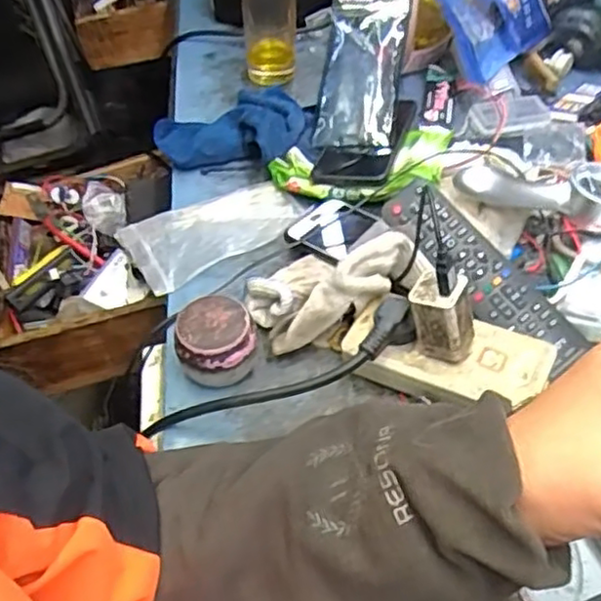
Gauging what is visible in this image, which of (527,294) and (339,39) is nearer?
(527,294)

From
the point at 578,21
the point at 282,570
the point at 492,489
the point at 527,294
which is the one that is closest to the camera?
the point at 492,489

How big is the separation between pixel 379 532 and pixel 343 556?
21mm

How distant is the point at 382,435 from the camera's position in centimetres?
31.9

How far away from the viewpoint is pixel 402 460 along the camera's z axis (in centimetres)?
29.7

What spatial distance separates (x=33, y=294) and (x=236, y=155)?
0.31 metres

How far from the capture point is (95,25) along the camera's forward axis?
4.292ft

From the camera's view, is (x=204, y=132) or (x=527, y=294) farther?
(x=204, y=132)

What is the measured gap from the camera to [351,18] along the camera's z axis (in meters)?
0.77

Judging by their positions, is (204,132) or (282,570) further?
(204,132)

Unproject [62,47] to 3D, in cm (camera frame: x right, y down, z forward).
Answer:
(-64.4, -68.2, 186.7)

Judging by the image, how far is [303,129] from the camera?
72.9cm

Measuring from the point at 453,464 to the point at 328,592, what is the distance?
0.290 feet

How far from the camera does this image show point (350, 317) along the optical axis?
0.54 m

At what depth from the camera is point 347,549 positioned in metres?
0.31

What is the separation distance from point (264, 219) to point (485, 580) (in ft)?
1.45

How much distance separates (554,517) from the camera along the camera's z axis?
0.28 metres

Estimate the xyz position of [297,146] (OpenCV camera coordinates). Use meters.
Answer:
(-0.004, -0.159, 0.715)

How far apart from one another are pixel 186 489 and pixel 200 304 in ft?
0.64

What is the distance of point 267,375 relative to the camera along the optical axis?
1.797ft

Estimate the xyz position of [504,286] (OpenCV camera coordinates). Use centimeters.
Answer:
(16.4, -1.1, 54.4)

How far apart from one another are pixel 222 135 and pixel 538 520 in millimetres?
562

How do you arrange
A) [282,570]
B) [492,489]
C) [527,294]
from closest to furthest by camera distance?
[492,489], [282,570], [527,294]
